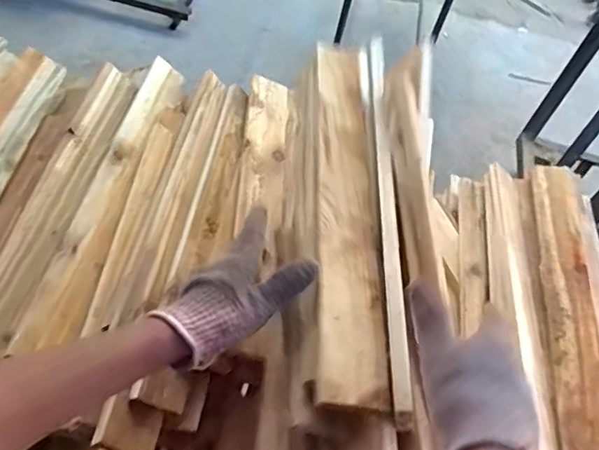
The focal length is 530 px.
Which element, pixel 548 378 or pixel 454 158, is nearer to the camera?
pixel 548 378

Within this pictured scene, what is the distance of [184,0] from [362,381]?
8.076ft

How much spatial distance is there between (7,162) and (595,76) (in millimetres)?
2286

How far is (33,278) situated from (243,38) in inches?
87.39

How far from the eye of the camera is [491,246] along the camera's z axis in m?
0.793

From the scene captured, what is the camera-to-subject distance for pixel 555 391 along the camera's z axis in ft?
2.185

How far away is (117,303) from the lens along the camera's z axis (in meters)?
0.607

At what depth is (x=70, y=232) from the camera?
26.14 inches

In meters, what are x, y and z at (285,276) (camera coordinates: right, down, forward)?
(-0.013, 0.047, 0.486)

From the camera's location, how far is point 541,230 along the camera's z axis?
0.822 m

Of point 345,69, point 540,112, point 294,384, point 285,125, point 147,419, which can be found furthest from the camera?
point 540,112

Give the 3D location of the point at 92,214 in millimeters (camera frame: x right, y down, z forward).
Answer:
(-269, -13, 688)

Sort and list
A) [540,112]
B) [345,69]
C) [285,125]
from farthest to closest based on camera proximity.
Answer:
[540,112], [285,125], [345,69]

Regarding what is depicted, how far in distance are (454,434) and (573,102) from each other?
2.057 meters

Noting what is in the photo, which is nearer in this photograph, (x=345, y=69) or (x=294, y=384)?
(x=294, y=384)

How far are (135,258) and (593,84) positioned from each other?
2.155m

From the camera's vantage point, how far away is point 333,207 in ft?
1.841

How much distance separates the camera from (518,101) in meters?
2.704

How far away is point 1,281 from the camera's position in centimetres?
59.8

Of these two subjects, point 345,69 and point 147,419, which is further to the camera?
point 345,69

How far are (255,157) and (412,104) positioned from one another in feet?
0.913

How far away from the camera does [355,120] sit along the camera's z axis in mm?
661

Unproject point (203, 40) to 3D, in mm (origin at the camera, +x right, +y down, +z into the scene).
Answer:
(-455, -871, 2503)
